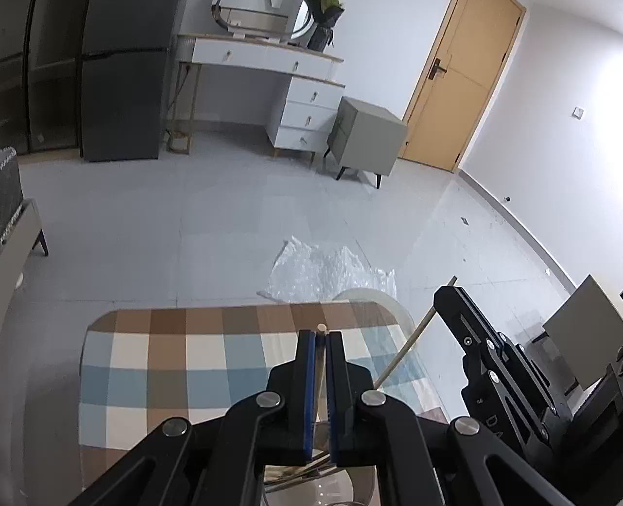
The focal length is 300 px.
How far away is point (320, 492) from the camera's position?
267 mm

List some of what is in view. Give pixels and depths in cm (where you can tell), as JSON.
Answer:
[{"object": "clear glass cup", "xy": [319, 504]}, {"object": "checked tablecloth", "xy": [164, 374], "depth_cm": 37.8}, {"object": "pale wooden chopstick", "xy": [320, 328]}]

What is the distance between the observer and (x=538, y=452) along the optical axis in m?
0.084

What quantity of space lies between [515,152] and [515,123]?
0.301 meters

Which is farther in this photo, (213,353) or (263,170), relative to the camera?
(263,170)

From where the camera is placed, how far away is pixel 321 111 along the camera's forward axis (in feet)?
5.531

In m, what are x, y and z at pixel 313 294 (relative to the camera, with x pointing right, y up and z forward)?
(0.006, -0.146, 1.054)

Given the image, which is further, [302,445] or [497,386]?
[497,386]

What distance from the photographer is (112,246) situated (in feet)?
3.157

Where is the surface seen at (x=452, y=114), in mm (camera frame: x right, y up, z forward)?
(1335, 1343, 2424)

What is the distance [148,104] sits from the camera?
49.64 inches

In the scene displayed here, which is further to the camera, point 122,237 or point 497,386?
point 122,237

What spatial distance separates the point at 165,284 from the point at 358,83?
1.972m

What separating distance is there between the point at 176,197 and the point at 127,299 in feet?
2.044

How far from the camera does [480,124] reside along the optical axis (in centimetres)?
257.3

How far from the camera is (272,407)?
7.3 centimetres

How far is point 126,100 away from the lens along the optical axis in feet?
3.894

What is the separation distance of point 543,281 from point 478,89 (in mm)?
1888
